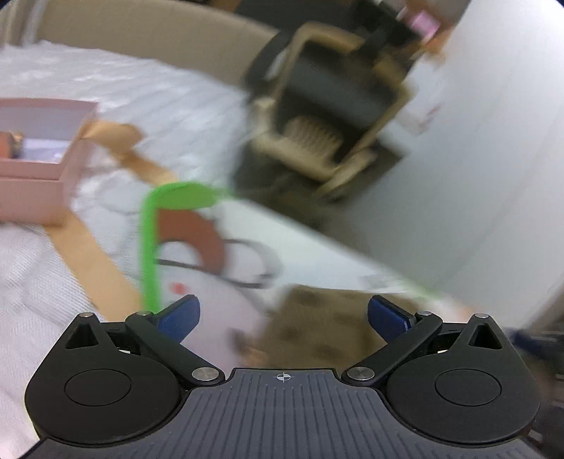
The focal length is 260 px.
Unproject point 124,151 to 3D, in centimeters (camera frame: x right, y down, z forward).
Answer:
(-22.2, -12.0, 31.0)

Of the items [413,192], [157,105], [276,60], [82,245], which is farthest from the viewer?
[413,192]

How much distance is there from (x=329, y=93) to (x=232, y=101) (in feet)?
1.113

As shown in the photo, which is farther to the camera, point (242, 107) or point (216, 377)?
point (242, 107)

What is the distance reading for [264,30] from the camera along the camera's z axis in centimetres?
92.2

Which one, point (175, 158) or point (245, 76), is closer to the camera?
point (175, 158)

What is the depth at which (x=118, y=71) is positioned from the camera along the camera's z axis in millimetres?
628

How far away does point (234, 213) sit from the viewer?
29.2 centimetres

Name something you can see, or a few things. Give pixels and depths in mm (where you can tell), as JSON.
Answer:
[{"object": "mat", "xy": [218, 303], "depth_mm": 200}, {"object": "white quilted bed", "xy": [117, 85], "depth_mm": 524}, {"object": "pink open cardboard box", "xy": [38, 166]}, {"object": "beige mesh-backed office chair", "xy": [328, 117]}]

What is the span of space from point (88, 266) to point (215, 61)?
1.155 metres

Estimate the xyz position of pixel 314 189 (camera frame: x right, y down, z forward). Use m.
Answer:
(0.120, -0.184, 1.001)

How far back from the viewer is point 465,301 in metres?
0.791

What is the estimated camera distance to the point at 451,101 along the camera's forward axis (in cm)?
110.7

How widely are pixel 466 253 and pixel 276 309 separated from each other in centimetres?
95.5

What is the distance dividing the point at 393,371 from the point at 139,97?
692 mm

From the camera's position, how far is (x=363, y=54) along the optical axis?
659 mm

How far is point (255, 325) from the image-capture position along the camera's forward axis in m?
0.202

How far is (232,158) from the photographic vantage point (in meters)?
0.547
